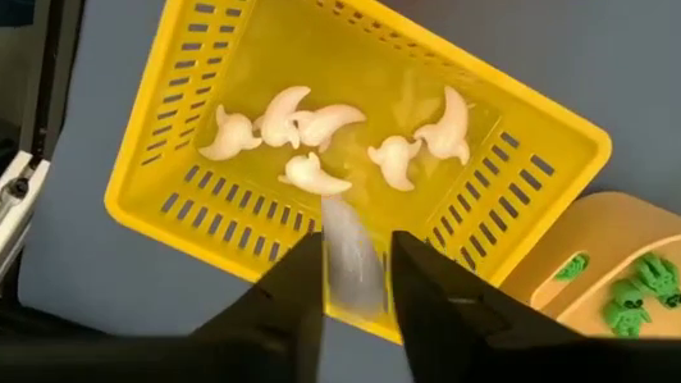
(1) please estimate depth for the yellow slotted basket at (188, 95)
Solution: roughly 16.3 cm
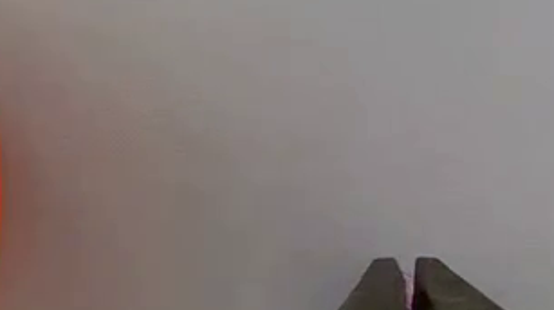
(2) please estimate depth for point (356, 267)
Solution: roughly 12.6 cm
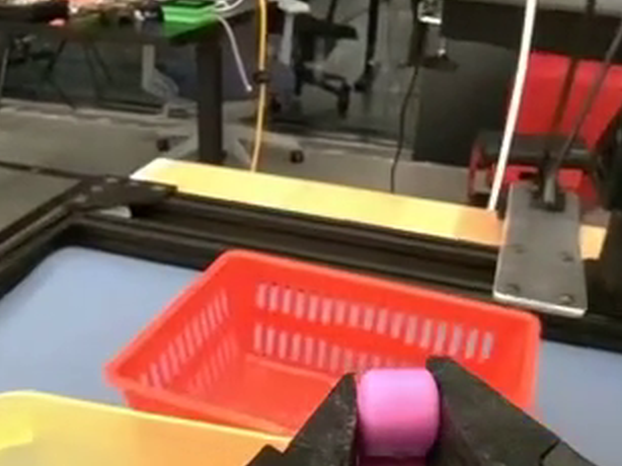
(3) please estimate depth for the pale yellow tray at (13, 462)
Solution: roughly 21.4 cm
